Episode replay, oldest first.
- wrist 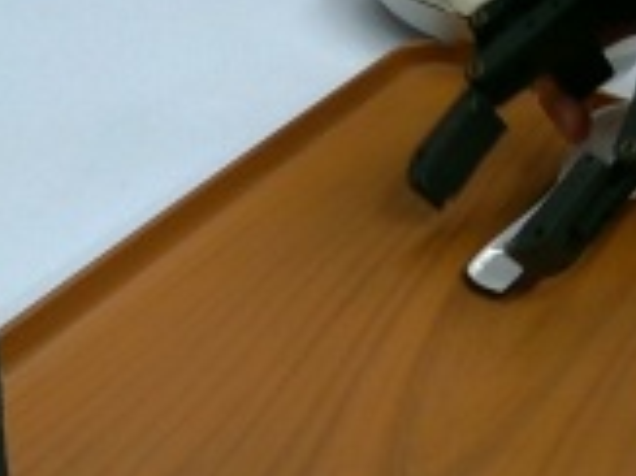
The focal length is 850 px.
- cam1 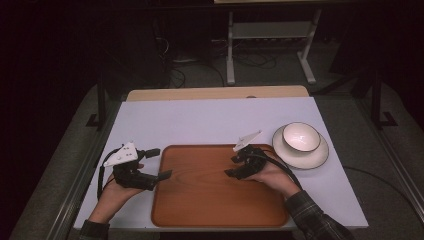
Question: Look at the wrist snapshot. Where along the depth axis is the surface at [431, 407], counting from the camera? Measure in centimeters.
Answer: 25.0 cm

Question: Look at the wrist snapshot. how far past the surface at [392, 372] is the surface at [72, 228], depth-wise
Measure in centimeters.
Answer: 4.0 cm

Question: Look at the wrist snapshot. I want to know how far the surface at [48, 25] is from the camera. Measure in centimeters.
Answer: 42.6 cm

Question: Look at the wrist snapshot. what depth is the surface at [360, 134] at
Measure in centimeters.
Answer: 36.9 cm

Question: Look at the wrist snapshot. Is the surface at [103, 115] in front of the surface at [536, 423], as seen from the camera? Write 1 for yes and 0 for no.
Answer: 0

